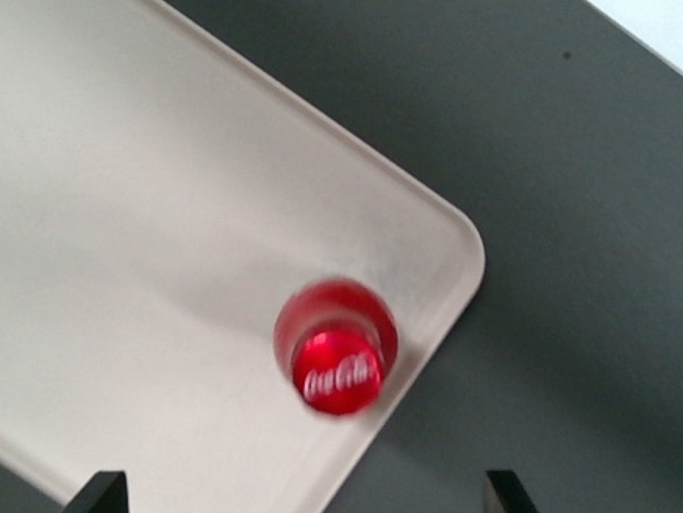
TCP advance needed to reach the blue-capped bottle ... Not visible.
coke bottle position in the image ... x=336, y=347
